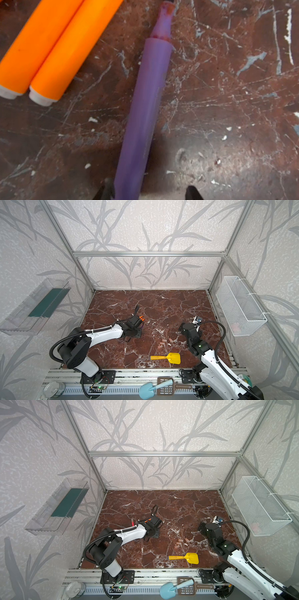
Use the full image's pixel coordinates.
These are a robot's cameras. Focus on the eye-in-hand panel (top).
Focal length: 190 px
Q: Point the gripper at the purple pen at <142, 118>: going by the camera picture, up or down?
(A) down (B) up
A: B
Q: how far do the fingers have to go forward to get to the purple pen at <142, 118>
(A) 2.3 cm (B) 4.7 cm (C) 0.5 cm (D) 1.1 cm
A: A
